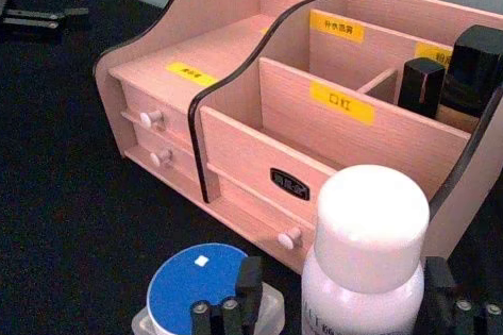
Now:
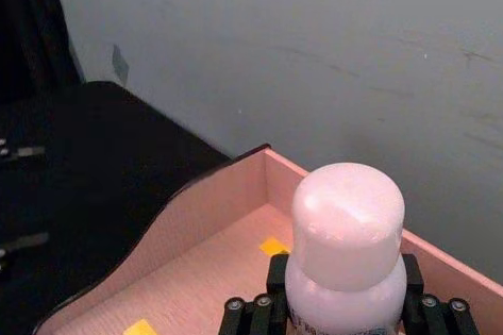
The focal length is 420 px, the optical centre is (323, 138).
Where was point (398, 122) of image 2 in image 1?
out of view
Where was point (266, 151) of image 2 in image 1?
out of view
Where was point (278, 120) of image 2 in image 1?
out of view
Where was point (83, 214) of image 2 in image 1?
[87, 60]
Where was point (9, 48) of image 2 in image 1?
out of view
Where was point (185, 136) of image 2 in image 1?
hidden
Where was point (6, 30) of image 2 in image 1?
out of view
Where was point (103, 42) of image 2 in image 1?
out of view
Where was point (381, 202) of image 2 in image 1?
on the gripper
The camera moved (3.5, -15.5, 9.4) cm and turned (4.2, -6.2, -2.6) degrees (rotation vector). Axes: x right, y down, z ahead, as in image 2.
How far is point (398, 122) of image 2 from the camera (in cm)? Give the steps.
Same point in image 1: out of view, so can't triangulate
Depth ~ 34.9 cm
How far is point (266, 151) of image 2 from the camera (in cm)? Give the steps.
Same point in image 1: out of view, so can't triangulate
Depth ~ 33.2 cm
